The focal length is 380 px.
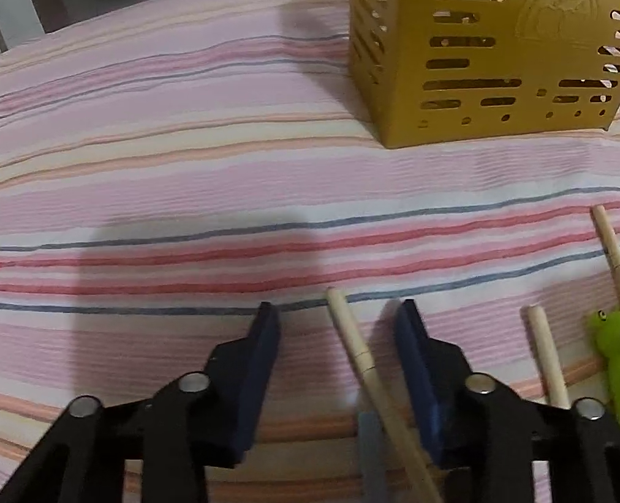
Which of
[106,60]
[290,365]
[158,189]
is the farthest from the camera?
[106,60]

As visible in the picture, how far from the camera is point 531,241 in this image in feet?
0.433

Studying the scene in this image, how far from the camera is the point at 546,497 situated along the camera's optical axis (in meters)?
0.085

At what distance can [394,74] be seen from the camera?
0.437 ft

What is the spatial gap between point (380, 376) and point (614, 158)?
6.75 inches

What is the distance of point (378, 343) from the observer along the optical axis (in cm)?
11.9

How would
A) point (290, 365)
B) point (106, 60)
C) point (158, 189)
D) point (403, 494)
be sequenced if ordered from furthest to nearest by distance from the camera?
point (106, 60)
point (158, 189)
point (290, 365)
point (403, 494)

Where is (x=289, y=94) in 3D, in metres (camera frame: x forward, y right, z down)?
(0.184, -0.011, -0.081)

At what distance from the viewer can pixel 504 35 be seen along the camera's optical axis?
0.118 metres

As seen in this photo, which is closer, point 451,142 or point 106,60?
point 451,142

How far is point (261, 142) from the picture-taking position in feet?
0.548

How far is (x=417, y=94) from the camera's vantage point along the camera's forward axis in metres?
0.141

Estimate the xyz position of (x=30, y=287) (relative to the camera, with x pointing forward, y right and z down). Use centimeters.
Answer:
(13.4, -12.5, 1.9)

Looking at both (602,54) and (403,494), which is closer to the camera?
(403,494)

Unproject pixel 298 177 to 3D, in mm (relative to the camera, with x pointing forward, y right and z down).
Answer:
(155, -5, -31)

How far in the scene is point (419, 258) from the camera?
0.436ft

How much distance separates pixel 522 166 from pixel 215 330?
148mm

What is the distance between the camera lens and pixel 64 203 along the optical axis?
0.156m

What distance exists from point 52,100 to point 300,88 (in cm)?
18.0

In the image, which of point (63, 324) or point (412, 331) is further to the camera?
point (63, 324)

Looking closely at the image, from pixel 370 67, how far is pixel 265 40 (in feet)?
0.317

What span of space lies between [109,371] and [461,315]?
12.5 centimetres

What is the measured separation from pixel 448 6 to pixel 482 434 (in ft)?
0.434
